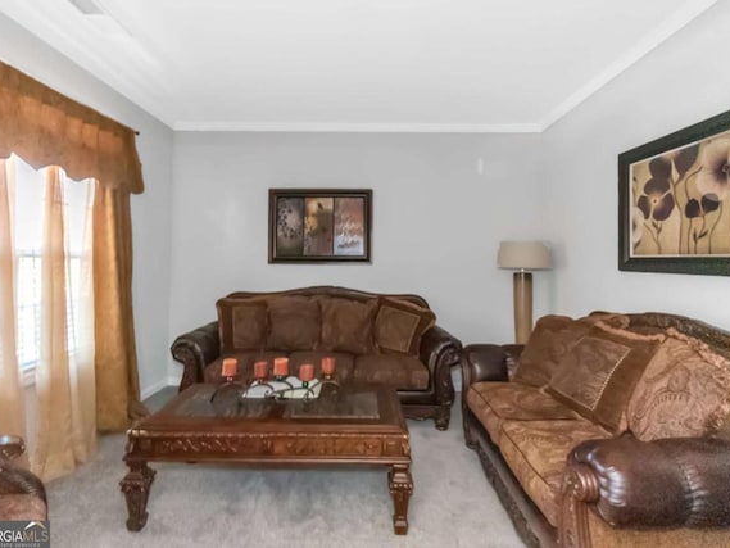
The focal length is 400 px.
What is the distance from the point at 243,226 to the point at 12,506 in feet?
9.75

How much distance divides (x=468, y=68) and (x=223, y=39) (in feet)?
5.39

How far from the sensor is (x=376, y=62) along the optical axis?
108 inches

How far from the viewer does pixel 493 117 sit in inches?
146

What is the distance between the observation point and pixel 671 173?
2244 millimetres

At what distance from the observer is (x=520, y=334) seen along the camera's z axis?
3601 mm

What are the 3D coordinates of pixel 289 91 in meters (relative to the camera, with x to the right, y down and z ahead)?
(-0.61, -1.47, 3.25)

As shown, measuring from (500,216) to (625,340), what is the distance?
7.13 feet

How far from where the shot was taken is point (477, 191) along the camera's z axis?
3.96 meters

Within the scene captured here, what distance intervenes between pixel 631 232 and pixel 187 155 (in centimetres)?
392

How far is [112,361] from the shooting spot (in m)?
2.97

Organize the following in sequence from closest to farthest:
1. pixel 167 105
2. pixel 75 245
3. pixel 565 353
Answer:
pixel 565 353 → pixel 75 245 → pixel 167 105

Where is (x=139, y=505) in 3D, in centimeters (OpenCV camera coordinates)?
(-105, 108, 191)

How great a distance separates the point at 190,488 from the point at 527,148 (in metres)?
3.93

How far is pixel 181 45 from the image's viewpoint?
2.63m

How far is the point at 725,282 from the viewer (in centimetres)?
191

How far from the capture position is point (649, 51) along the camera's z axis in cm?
242

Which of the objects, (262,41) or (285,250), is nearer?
(262,41)

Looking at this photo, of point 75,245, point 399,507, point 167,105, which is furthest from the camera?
point 167,105

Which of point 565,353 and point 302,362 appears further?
point 302,362

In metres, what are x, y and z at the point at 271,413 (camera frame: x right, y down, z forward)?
(-0.47, 0.71, 2.04)

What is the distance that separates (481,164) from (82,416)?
12.6 feet
